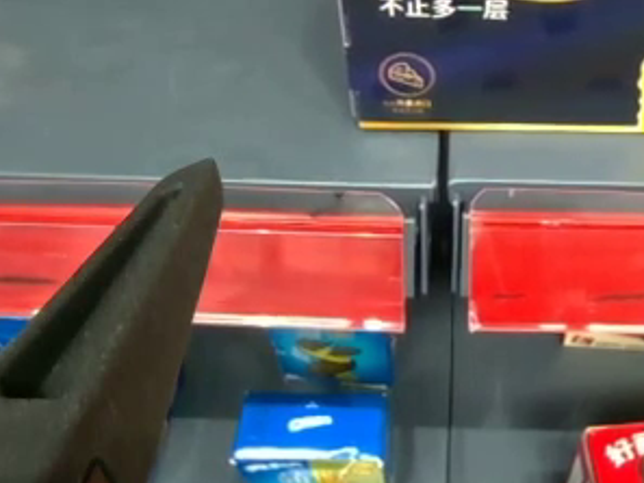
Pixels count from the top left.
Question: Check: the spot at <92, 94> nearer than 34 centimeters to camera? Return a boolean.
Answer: True

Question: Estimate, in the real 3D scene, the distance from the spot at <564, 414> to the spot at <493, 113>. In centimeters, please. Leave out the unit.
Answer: 40.4

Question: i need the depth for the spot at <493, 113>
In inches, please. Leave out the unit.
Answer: 8.4

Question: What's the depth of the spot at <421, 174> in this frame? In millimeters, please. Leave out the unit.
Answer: 215

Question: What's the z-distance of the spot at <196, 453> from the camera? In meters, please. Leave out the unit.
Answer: 0.584

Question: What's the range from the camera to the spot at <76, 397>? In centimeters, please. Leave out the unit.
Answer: 8.2

